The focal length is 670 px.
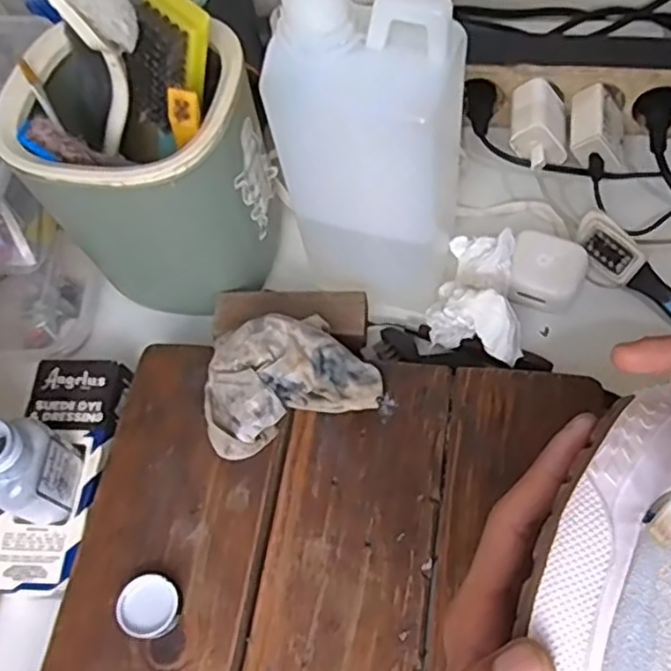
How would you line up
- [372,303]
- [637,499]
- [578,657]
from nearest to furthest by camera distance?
[578,657], [637,499], [372,303]

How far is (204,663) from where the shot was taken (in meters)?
0.335

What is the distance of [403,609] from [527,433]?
0.119 metres

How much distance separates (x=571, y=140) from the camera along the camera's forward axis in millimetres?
480

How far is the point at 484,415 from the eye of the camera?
1.243ft

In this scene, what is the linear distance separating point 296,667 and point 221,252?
0.790ft

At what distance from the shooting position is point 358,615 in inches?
13.28

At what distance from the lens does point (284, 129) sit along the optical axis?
354 millimetres

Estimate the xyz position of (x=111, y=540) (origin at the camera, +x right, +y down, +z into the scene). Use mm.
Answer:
(-122, 114, 376)

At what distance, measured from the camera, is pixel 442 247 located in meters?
0.460

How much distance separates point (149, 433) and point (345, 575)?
0.467ft

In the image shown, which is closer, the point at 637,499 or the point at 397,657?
the point at 637,499

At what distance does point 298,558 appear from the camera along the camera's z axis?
1.165ft

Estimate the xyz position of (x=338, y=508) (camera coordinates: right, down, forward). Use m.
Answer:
(0.002, 0.096, 0.366)

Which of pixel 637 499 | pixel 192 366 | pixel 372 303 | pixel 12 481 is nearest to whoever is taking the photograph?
pixel 637 499

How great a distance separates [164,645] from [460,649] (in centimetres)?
17.3

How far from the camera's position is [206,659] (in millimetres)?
335

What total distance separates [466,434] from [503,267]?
0.122m

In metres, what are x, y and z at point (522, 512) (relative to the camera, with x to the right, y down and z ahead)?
(0.070, 0.066, 0.240)

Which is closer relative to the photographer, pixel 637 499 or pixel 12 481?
pixel 637 499

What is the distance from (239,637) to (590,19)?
22.20 inches

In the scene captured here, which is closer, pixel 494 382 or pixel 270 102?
pixel 270 102

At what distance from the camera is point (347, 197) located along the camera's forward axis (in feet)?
1.246
